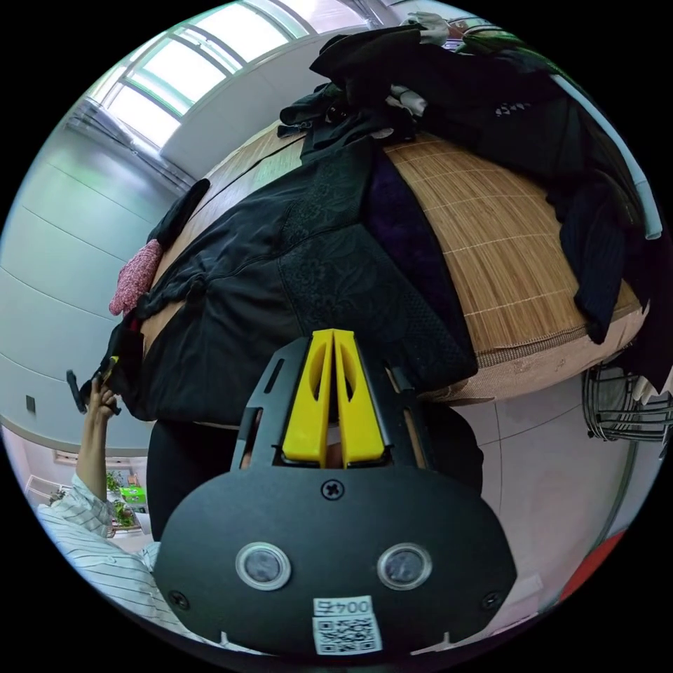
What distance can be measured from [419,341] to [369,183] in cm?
24.5

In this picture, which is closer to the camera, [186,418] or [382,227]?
[382,227]

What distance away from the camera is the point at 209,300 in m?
0.290

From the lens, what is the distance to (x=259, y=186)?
389mm

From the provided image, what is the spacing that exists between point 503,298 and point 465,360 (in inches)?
3.16

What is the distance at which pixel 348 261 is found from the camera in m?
0.194

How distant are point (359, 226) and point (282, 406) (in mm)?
214

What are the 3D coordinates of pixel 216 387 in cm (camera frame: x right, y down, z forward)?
(-16.9, 6.4, 24.0)

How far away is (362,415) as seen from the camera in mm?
72

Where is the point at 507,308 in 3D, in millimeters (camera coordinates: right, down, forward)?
(147, -28, 130)

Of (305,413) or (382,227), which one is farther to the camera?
(382,227)

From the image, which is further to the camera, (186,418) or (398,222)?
(186,418)

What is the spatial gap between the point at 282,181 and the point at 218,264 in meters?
0.216

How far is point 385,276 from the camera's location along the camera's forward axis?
0.551 feet

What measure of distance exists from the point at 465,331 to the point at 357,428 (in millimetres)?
127

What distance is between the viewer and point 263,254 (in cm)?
25.6

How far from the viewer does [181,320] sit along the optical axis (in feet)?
1.094

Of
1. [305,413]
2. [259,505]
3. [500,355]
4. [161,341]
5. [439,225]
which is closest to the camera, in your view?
[259,505]

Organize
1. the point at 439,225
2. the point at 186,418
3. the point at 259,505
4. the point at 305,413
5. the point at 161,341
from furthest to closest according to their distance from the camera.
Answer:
1. the point at 161,341
2. the point at 186,418
3. the point at 439,225
4. the point at 305,413
5. the point at 259,505

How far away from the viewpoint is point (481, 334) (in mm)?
137

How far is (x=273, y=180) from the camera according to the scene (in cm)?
37.1

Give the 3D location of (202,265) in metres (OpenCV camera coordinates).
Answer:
(-0.298, -0.168, 0.355)

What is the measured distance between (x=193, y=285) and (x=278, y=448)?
1.264ft
